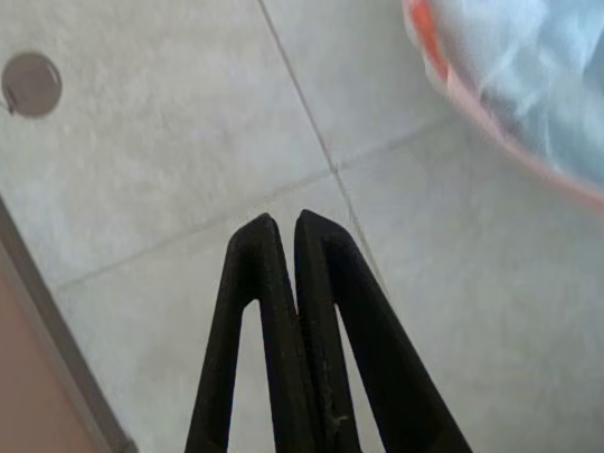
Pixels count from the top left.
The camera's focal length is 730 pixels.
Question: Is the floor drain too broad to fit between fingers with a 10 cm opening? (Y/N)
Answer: N

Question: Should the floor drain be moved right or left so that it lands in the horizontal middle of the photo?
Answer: right

